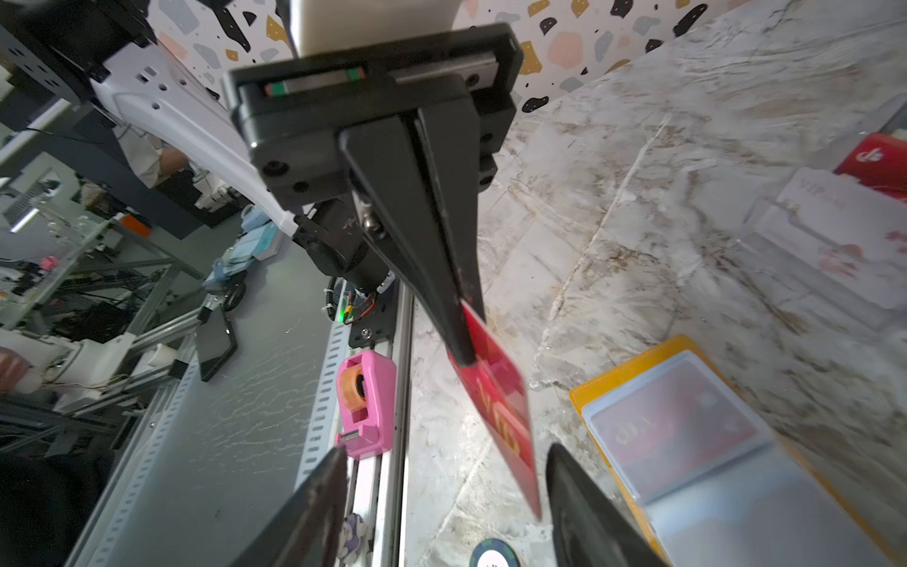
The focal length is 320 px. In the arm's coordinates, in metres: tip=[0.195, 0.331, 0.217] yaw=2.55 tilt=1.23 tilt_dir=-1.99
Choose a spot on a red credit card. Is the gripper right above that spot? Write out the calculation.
Red credit card: pixel (492, 381)
Going straight down, the gripper lands at: (563, 528)
Offset right in the picture ≈ 0.017 m (measured in the arm's xy plane; from this camera angle, the point appears left of the landing spot)
Offset up in the picture ≈ 0.019 m
Picture right, in the arm's axes = (cos(yaw), sin(yaw)) = (cos(2.55), sin(2.55)) = (-0.830, 0.558)
Picture up, in the arm's axes = (-sin(yaw), cos(yaw)) = (-0.558, -0.830)
Move = offset right × picture right + offset up × picture up = 0.017 × (-0.830, 0.558) + 0.019 × (-0.558, -0.830) = (-0.025, -0.006) m
Target = tip + move = (0.195, 0.331) + (-0.025, -0.006) = (0.170, 0.325) m
Distance to move = √((-0.025)² + (-0.006)²) = 0.026 m
Lined up (within 0.02 m)? 0.026 ≥ 0.02, so no
